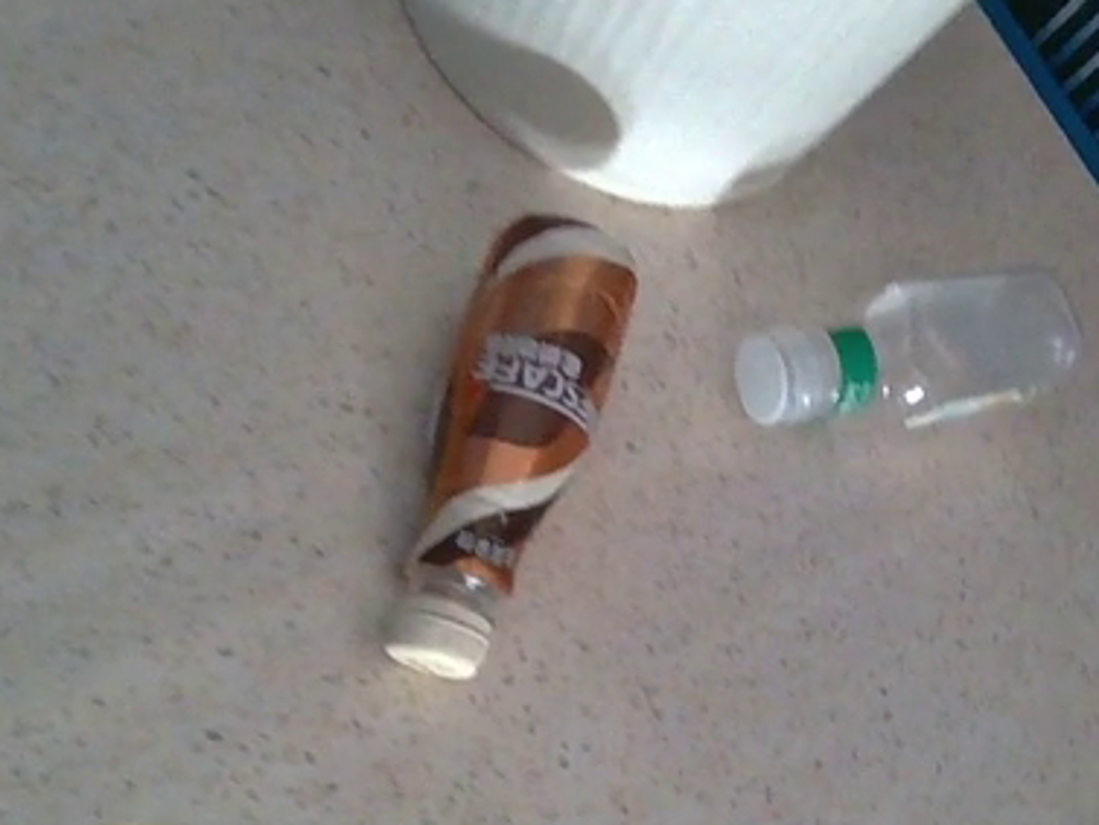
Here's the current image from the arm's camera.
Input: Does the green-collared bottle @ 919,354 sit sideways between the brown bottle @ 517,441 and the image's right edge?
Output: Yes
Input: Tapping the brown bottle @ 517,441 on its right side as the camera sees it: will that move the brown bottle @ 517,441 away from the green-collared bottle @ 919,354?
Output: Yes
